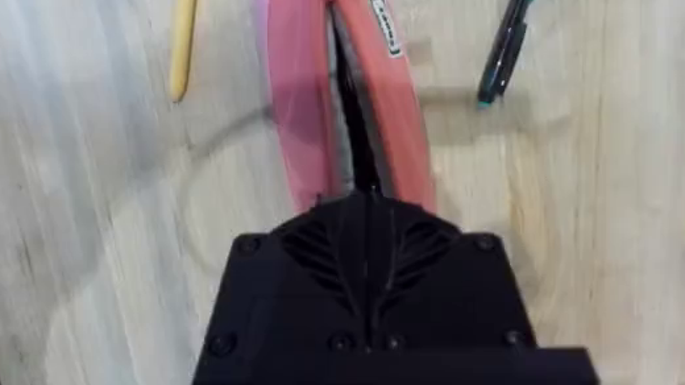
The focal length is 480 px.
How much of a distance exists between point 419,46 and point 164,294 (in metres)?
0.247

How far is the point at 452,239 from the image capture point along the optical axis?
0.154 meters

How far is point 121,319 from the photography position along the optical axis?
0.357m

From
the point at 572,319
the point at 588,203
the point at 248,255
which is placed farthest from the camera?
the point at 572,319

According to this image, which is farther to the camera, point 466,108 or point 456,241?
point 466,108

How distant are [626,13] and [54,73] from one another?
37.0cm

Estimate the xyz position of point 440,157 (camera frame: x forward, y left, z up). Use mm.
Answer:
(324, -67, 24)

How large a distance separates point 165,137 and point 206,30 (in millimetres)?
75

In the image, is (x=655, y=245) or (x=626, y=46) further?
(x=655, y=245)

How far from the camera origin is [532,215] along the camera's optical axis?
1.092ft

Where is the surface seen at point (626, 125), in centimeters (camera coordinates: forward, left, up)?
(31.7, -19.2, 4.5)

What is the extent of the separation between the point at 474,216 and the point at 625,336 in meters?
0.151

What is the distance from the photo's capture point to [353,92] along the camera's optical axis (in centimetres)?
21.8

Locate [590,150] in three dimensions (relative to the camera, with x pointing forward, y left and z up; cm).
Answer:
(32.1, -17.0, 2.8)

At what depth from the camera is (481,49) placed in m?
0.306

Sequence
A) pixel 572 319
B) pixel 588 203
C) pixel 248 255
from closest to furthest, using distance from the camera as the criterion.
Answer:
pixel 248 255, pixel 588 203, pixel 572 319

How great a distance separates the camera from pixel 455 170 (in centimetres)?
32.6

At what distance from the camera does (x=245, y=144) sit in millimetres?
324

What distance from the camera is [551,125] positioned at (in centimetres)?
31.7

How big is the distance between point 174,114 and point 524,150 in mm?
235

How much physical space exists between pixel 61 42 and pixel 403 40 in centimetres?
21.8

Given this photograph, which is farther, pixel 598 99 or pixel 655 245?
pixel 655 245

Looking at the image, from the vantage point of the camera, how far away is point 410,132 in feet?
0.744
